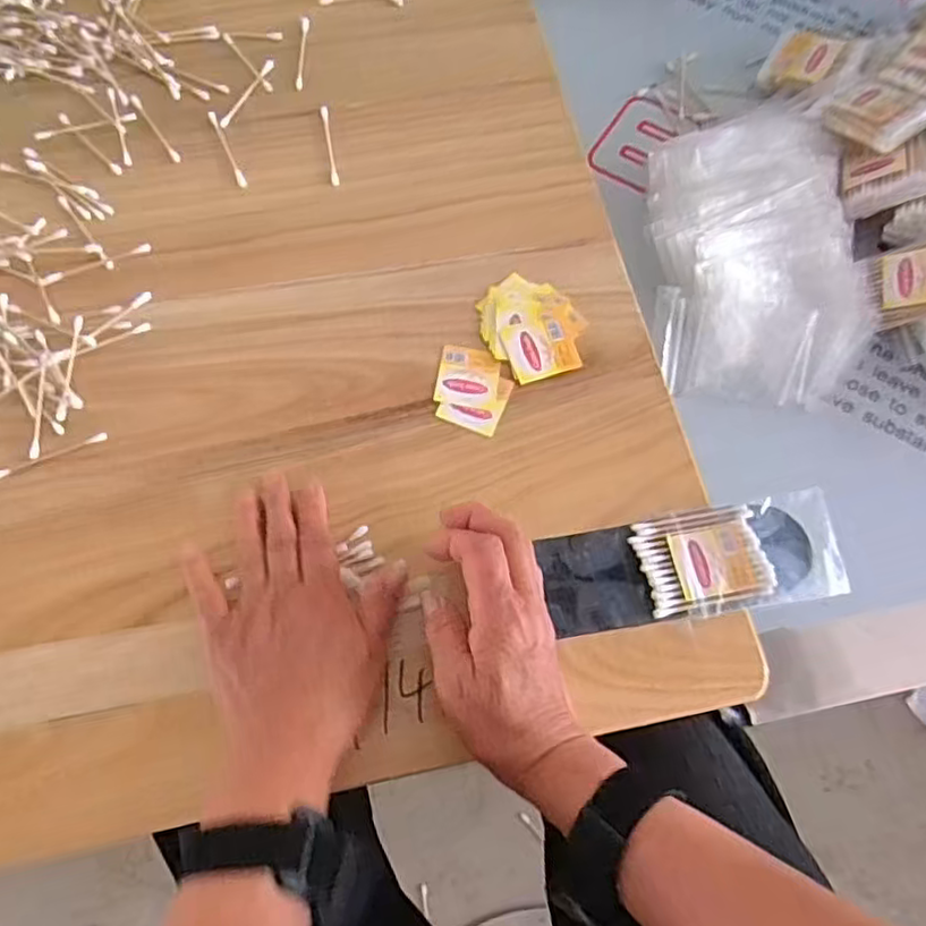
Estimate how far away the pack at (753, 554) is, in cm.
43.9
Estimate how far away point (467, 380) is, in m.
0.473
